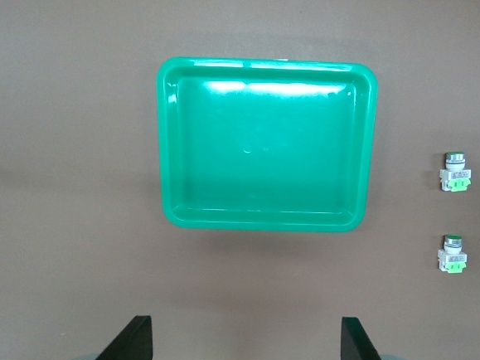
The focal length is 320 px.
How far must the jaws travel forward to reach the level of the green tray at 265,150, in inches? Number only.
14.8

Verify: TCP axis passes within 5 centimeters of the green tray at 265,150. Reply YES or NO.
NO

